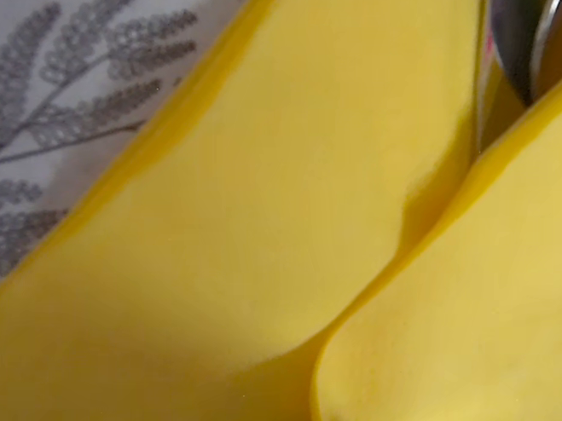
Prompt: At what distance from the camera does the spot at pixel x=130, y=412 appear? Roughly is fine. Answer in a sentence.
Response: Seen from the camera, the spot at pixel x=130, y=412 lies at a depth of 3 inches.

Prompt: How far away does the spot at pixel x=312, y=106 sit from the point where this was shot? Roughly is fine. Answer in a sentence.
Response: Looking through the camera, the spot at pixel x=312, y=106 is about 3 inches away.

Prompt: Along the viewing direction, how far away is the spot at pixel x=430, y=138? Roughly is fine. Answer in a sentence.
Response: Seen from the camera, the spot at pixel x=430, y=138 lies at a depth of 3 inches.

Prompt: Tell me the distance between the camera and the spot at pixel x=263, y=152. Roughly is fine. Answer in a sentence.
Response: The range from the camera to the spot at pixel x=263, y=152 is 3 inches.

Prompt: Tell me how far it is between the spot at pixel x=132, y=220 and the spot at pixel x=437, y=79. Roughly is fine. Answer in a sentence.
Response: A string stretched from the spot at pixel x=132, y=220 to the spot at pixel x=437, y=79 would measure 2 inches.

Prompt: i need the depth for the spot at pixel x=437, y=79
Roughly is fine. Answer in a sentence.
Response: The spot at pixel x=437, y=79 appears at a camera distance of 3 inches.

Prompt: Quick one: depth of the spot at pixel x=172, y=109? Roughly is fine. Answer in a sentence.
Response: The camera sees the spot at pixel x=172, y=109 at a depth of 3 inches.

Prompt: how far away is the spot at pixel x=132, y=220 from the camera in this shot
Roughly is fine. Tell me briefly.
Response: The depth of the spot at pixel x=132, y=220 is 3 inches.

